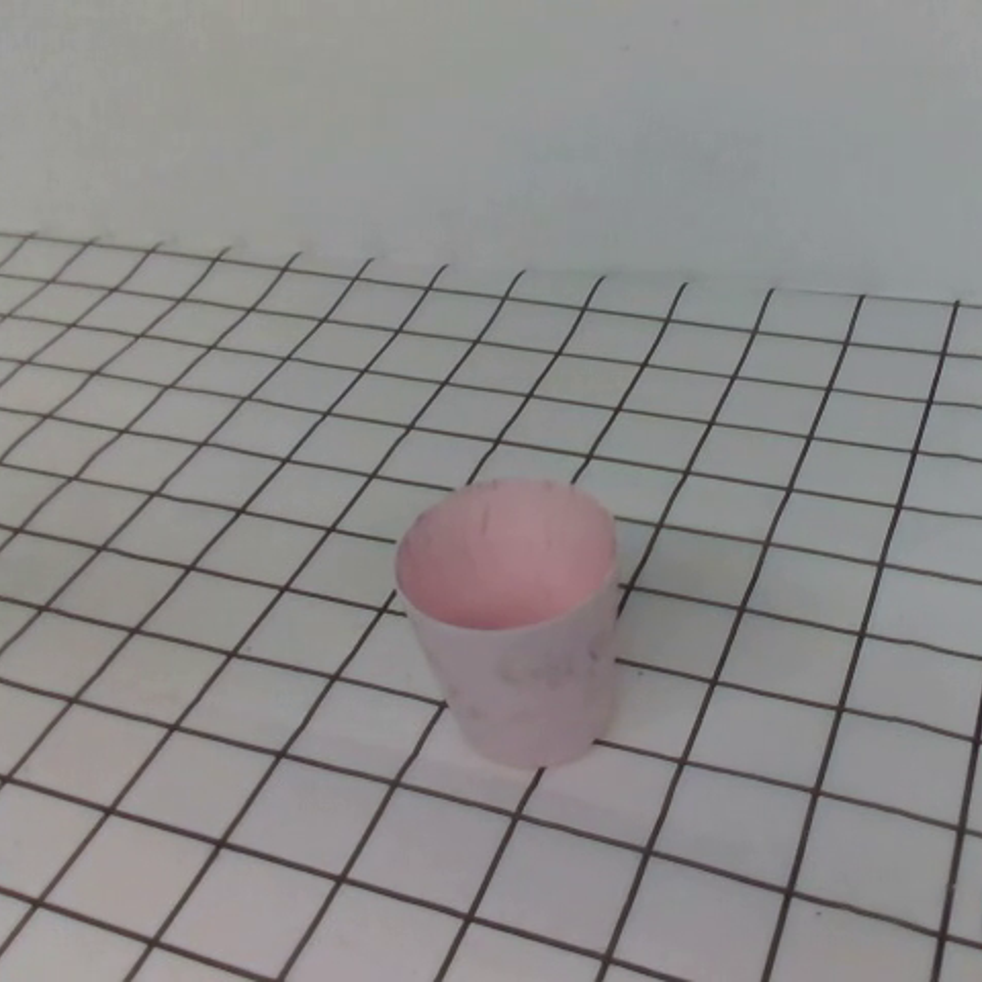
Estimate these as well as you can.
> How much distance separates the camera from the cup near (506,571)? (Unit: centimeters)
43.4
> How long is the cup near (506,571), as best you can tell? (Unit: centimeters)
10.6
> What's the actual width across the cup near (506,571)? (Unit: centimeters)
6.7
